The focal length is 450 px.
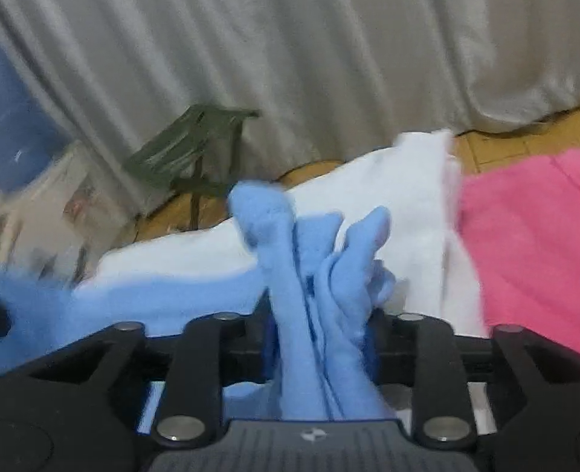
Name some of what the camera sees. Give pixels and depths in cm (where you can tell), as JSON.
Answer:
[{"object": "garment", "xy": [306, 252]}, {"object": "green folding stool", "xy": [191, 149], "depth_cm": 103.6}]

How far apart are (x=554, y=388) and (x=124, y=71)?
3.558 feet

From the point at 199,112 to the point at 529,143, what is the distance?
0.86 m

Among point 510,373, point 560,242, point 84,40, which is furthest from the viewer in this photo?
point 84,40

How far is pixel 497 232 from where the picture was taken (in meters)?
0.20

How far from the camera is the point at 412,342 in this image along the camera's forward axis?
92mm

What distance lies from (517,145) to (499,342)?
116.6 centimetres

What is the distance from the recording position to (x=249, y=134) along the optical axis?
1.17 metres

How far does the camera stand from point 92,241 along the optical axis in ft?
3.82

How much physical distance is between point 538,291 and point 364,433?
14.5 cm

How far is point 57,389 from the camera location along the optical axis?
0.07 metres

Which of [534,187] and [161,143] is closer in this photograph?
[534,187]

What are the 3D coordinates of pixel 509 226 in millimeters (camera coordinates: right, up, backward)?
(108, 4, -204)

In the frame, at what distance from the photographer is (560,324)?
6.10 inches

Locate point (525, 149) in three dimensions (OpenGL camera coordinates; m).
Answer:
(0.613, 0.219, -1.053)

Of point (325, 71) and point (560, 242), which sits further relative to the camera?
point (325, 71)

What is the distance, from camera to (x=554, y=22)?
2.842ft

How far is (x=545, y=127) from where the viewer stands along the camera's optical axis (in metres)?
1.07
